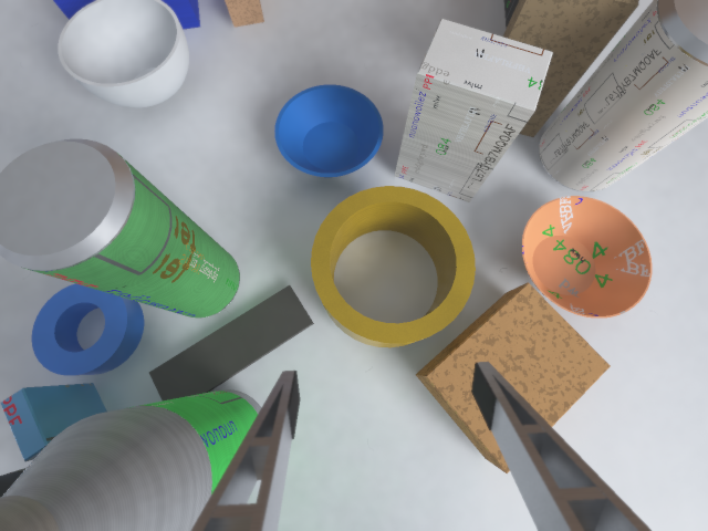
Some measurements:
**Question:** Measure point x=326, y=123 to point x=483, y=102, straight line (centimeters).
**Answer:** 14

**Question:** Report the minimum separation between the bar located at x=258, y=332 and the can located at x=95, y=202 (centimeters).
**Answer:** 1

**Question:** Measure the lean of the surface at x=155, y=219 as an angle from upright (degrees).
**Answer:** 0

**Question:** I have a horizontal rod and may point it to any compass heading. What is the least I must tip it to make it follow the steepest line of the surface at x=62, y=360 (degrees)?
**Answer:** 0

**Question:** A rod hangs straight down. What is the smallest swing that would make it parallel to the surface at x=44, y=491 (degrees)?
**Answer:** 28

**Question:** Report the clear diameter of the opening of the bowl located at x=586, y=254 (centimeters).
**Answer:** 8

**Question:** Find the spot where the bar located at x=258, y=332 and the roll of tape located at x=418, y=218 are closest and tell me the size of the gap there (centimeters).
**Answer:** 1

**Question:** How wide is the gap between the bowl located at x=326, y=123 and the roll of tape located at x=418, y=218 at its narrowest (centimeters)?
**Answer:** 3

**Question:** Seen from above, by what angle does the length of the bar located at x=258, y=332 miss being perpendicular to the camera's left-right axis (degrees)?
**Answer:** 56

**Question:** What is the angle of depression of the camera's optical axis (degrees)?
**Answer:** 74

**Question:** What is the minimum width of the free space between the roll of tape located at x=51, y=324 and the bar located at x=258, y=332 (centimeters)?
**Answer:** 2

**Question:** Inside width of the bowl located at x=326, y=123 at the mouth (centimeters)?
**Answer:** 7

